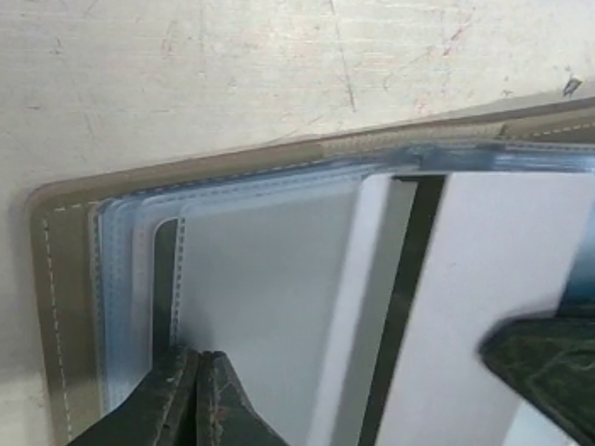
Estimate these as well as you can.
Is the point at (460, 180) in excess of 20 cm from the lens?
no
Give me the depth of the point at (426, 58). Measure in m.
It's roughly 0.151 m from the lens.
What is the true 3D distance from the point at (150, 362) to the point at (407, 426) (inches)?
Estimated: 3.1 in.
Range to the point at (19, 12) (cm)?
10.5 cm.
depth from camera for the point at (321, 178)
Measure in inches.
Close to 5.8 in.
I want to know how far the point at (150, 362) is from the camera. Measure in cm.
That's 14.7 cm.
